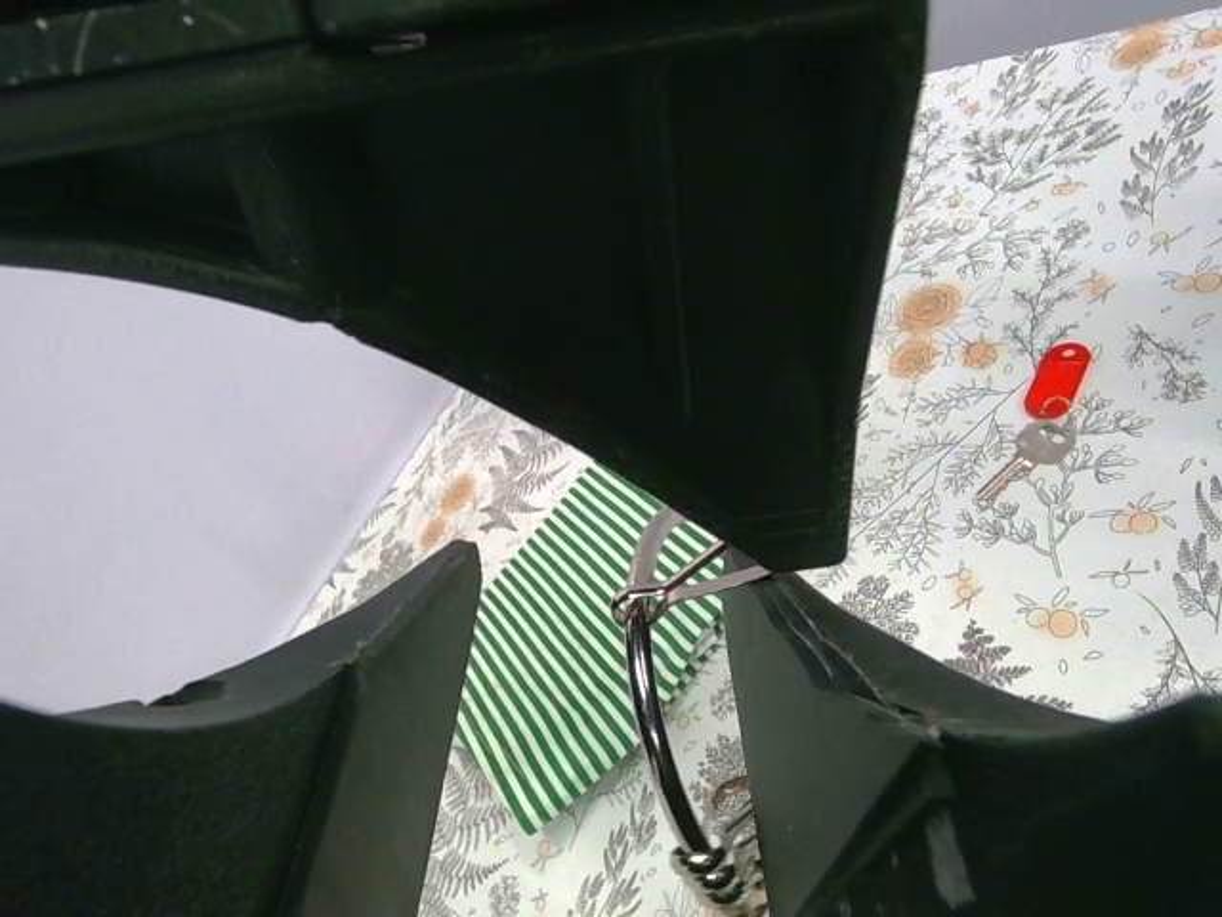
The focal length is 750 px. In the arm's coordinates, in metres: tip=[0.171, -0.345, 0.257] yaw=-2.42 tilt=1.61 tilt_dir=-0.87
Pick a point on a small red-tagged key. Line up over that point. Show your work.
Small red-tagged key: pixel (1062, 367)
Where the gripper would land: (928, 852)
Error right in the picture ≈ 0.132 m
Error up in the picture ≈ 0.210 m
Picture right, in the arm's axes = (cos(yaw), sin(yaw)) = (cos(-2.42), sin(-2.42)) = (-0.751, -0.661)
Picture up, in the arm's axes = (-sin(yaw), cos(yaw)) = (0.661, -0.751)
Move = error right × picture right + error up × picture up = 0.132 × (-0.751, -0.661) + 0.210 × (0.661, -0.751) = (0.040, -0.245) m
Target = tip + move = (0.171, -0.345) + (0.040, -0.245) = (0.211, -0.590) m
Length of the move = √(0.040² + (-0.245)²) = 0.248 m
Already lined up (within 0.02 m)? 0.248 ≥ 0.02, so no
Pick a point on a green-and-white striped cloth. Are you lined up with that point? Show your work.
Green-and-white striped cloth: pixel (545, 715)
Where the gripper would land: (928, 852)
Error right in the picture ≈ -0.190 m
Error up in the picture ≈ 0.097 m
Picture right, in the arm's axes = (cos(yaw), sin(yaw)) = (cos(-2.42), sin(-2.42)) = (-0.751, -0.661)
Picture up, in the arm's axes = (-sin(yaw), cos(yaw)) = (0.661, -0.751)
Move = error right × picture right + error up × picture up = -0.190 × (-0.751, -0.661) + 0.097 × (0.661, -0.751) = (0.207, 0.053) m
Target = tip + move = (0.171, -0.345) + (0.207, 0.053) = (0.378, -0.292) m
Length of the move = √(0.207² + 0.053²) = 0.214 m
Lined up (within 0.02 m)? 0.214 ≥ 0.02, so no
